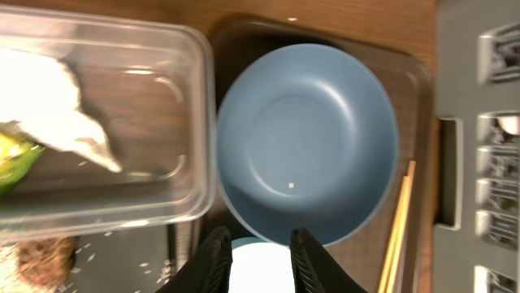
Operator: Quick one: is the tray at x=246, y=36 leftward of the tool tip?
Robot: yep
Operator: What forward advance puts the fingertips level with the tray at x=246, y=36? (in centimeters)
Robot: About 24.0 cm along the axis.
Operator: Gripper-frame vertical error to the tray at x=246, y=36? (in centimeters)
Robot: Shift 5.4 cm up.
